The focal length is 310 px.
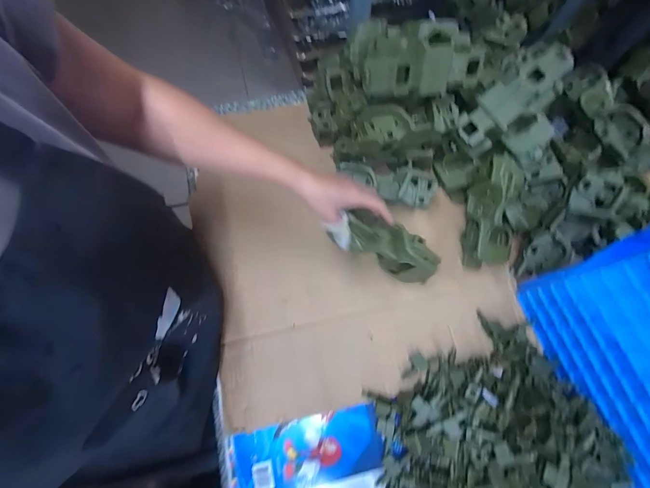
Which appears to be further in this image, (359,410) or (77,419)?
(359,410)

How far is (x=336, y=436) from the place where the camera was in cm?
45.8

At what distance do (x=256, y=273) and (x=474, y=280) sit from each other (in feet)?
1.241

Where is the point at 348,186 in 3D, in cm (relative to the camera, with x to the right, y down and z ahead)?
(3.1, -7.5, 40.1)

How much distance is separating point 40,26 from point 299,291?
44.2 centimetres

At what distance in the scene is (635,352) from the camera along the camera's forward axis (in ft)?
1.124

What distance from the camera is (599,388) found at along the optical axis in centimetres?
40.5

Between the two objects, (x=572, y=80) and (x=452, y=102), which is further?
(x=572, y=80)

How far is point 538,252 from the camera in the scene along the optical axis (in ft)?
1.593

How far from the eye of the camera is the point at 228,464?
443 millimetres

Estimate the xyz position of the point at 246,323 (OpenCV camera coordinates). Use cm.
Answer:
(-13.2, 13.4, 52.1)

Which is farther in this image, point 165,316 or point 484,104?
point 484,104

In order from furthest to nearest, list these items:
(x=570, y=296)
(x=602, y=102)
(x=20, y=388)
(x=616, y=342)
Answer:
1. (x=602, y=102)
2. (x=570, y=296)
3. (x=616, y=342)
4. (x=20, y=388)

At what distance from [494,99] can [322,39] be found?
102.8cm

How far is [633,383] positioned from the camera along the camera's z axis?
35.1 cm

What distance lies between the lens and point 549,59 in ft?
1.587

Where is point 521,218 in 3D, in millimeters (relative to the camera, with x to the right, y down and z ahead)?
(330, -43, 520)

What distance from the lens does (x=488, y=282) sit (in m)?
0.529

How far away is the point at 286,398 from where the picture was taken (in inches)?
18.89

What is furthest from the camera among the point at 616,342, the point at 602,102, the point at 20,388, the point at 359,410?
the point at 602,102

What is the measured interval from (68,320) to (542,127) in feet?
2.148

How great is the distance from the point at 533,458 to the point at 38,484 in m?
0.485

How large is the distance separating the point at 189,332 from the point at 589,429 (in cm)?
51.2
